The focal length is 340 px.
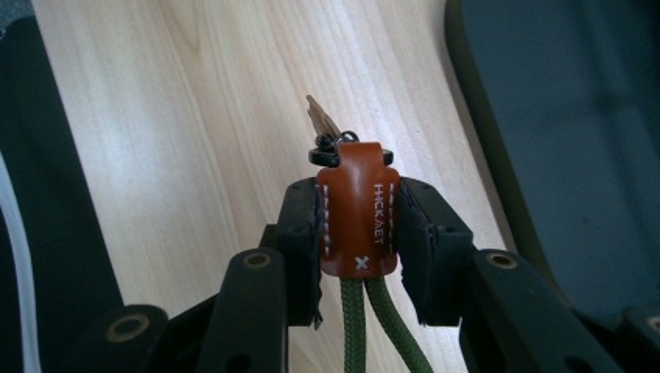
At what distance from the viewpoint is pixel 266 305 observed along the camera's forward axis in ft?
0.182

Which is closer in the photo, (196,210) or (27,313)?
(196,210)

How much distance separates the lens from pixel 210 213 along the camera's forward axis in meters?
0.230

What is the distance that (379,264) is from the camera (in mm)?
87

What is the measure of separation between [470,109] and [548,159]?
0.065m

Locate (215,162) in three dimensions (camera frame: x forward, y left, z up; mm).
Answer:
(231, 78, 16)

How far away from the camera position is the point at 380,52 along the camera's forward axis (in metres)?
0.234

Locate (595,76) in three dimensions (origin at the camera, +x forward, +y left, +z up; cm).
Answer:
(23.6, -18.7, 7.7)

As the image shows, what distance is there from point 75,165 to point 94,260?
71 millimetres

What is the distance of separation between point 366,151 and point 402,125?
0.513 feet

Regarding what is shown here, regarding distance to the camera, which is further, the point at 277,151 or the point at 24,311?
the point at 24,311

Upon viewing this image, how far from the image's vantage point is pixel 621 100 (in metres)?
0.235

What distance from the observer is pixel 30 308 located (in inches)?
10.75

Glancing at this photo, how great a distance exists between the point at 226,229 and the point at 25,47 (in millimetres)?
192

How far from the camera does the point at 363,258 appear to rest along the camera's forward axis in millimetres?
86

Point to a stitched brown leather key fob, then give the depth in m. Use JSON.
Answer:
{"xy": [358, 216], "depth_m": 0.085}

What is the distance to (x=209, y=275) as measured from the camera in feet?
0.750
